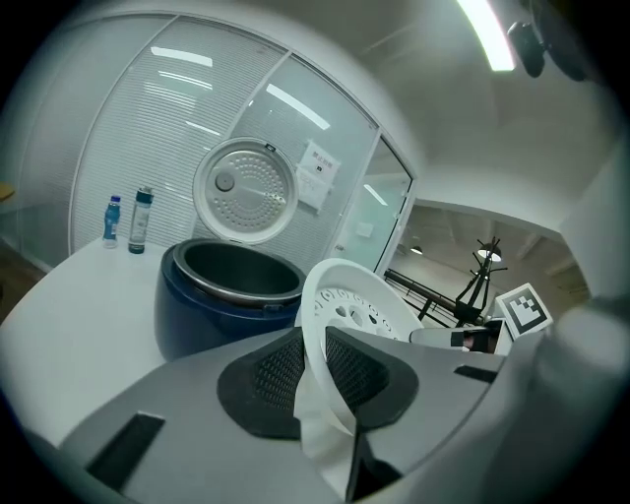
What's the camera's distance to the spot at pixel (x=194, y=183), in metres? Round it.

0.25

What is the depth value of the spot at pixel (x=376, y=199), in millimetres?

1698

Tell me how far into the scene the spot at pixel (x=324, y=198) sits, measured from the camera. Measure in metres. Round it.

1.20

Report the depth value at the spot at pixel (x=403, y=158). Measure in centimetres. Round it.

147

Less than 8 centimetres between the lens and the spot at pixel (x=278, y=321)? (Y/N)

N

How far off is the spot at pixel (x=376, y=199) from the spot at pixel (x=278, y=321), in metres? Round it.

1.90

